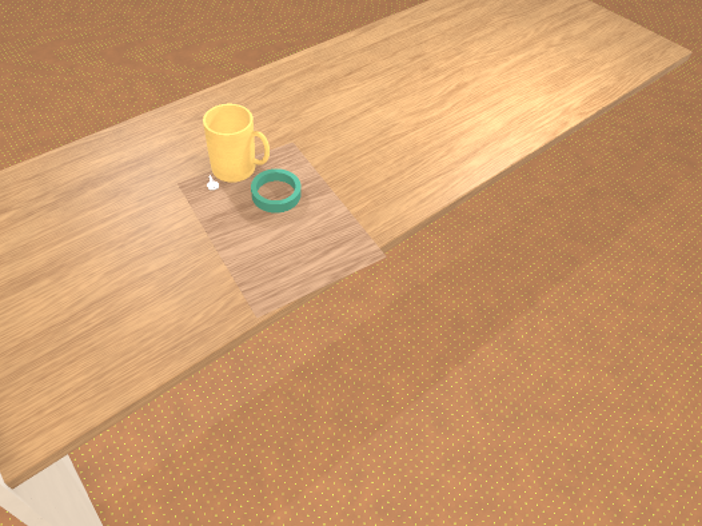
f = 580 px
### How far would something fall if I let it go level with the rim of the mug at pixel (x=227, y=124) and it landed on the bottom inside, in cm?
approx. 12 cm

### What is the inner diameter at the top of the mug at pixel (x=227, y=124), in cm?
approx. 8 cm

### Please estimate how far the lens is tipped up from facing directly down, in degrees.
approx. 37°

